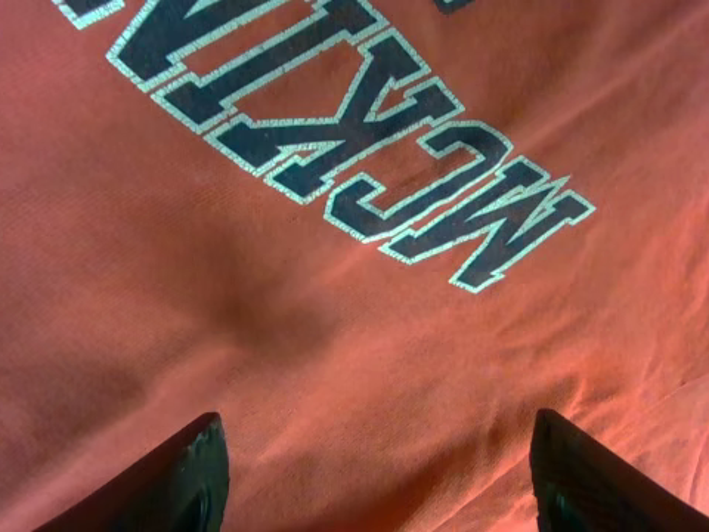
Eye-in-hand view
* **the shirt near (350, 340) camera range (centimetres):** 11.9
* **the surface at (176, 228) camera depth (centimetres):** 10.0
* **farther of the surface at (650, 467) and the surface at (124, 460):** surface at (650, 467)
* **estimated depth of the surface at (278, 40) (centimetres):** 9.6
